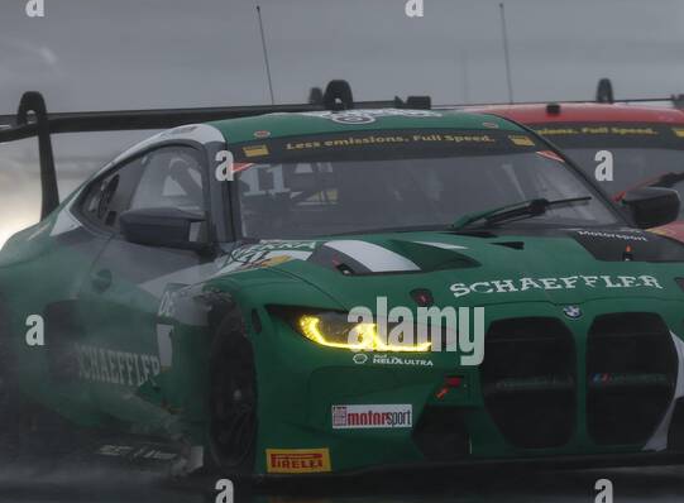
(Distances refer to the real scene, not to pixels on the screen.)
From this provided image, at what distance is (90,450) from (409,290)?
2.02 meters

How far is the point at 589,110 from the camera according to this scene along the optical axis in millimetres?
13988

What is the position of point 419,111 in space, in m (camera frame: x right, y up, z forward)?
(0.30, 0.55, 12.34)

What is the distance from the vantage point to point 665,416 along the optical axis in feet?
34.7

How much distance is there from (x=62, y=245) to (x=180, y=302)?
4.61ft

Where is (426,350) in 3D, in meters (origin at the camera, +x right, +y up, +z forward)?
(0.28, -0.33, 10.34)

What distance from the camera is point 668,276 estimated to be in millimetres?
10757

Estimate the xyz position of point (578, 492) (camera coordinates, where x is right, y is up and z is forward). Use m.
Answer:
(0.83, -0.85, 11.00)

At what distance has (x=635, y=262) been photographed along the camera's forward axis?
10816mm

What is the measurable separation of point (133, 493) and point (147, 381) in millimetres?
517

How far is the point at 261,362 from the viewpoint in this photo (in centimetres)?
1039

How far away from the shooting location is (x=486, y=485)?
1127 cm

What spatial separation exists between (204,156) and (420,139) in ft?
2.65

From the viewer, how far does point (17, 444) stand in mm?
12371

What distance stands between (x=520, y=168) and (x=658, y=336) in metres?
1.41

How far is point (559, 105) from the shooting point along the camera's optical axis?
14.2 metres

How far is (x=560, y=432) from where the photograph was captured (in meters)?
10.4

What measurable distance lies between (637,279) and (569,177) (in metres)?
1.22
